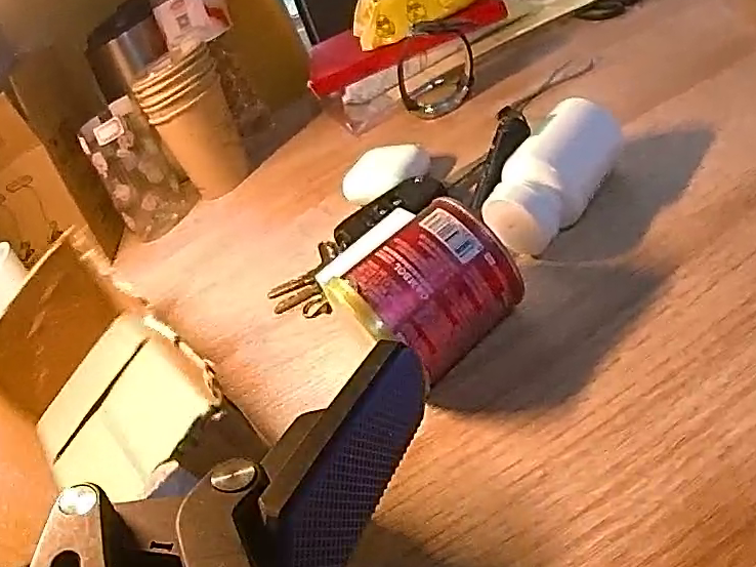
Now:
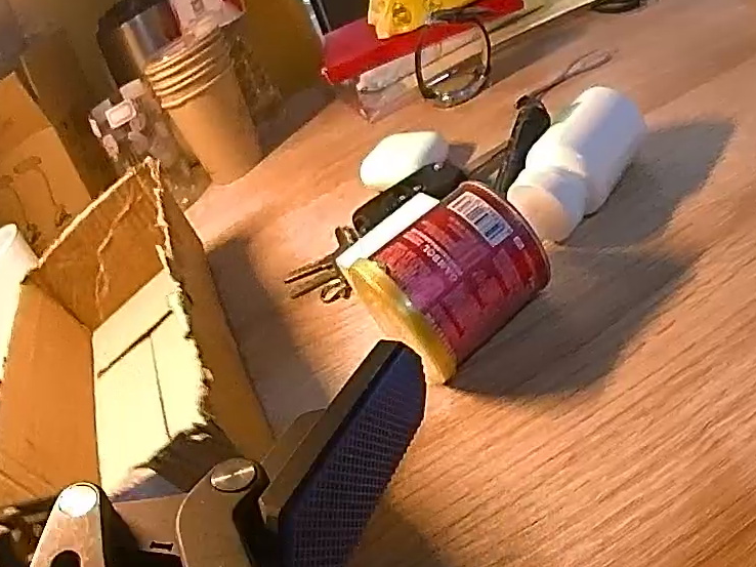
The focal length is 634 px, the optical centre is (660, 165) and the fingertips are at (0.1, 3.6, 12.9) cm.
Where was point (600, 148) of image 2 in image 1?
[575, 161]
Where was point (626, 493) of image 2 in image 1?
[598, 511]
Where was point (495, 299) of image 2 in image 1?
[467, 316]
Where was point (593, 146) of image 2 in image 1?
[567, 158]
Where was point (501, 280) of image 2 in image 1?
[473, 297]
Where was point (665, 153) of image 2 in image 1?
[644, 163]
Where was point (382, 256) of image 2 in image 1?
[354, 275]
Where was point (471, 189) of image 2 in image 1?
[443, 205]
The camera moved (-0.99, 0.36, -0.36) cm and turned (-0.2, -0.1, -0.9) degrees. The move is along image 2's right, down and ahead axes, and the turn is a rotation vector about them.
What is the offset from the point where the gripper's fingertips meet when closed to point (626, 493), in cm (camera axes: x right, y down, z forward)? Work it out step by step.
In image 1: (598, 511)
Lens distortion: too large to triangulate
Depth by eye ≈ 18.2 cm
Right of the camera ≈ -1.1 cm
Down from the camera ≈ 10.4 cm
Offset = (right, down, depth) - fingertips = (-1.1, 10.4, 18.2) - (0.1, 3.6, 12.9) = (-1.2, 6.8, 5.3) cm
Is that point where the fingertips would close? no
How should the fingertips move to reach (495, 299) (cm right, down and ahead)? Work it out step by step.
In image 1: (467, 316)
Lens distortion: too large to triangulate
Depth by eye ≈ 22.6 cm
Right of the camera ≈ -6.2 cm
Down from the camera ≈ 5.0 cm
Offset = (right, down, depth) - fingertips = (-6.2, 5.0, 22.6) - (0.1, 3.6, 12.9) = (-6.3, 1.4, 9.7) cm
Is that point where the fingertips would close? no
